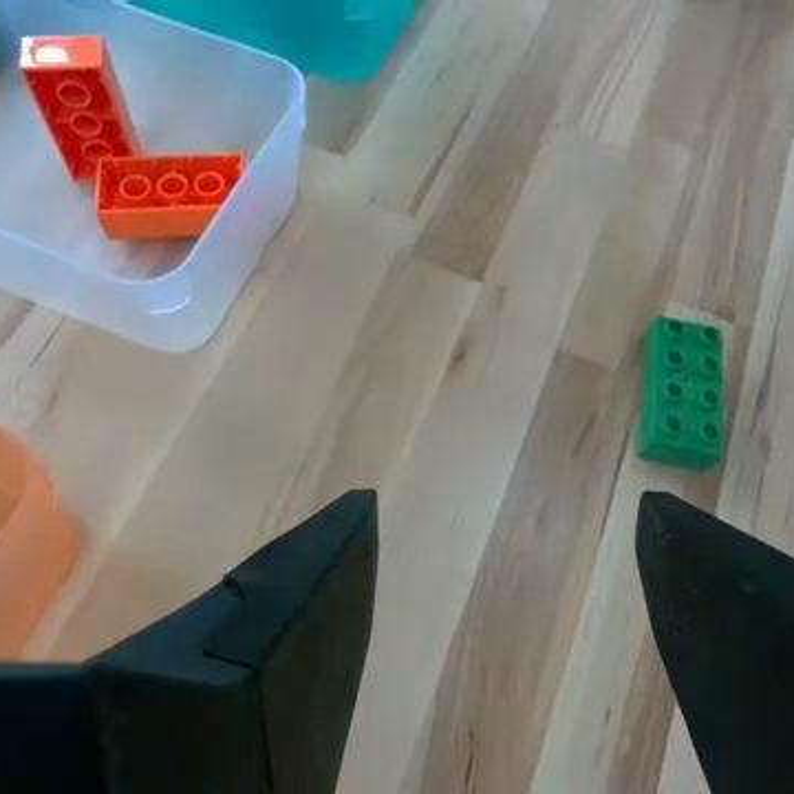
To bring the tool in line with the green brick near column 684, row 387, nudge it right.
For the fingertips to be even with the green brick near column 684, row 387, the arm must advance 19.4 cm.
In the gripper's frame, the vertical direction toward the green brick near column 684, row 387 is down.
